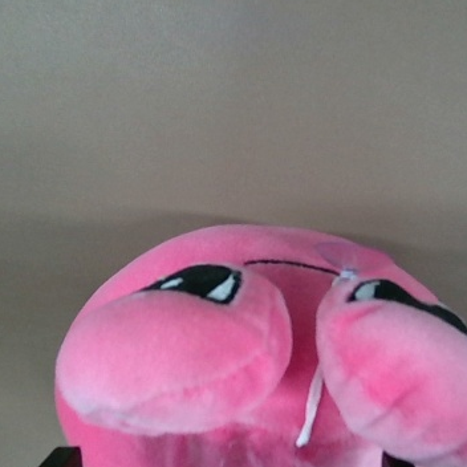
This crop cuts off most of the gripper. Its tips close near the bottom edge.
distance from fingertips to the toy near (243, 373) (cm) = 5.9
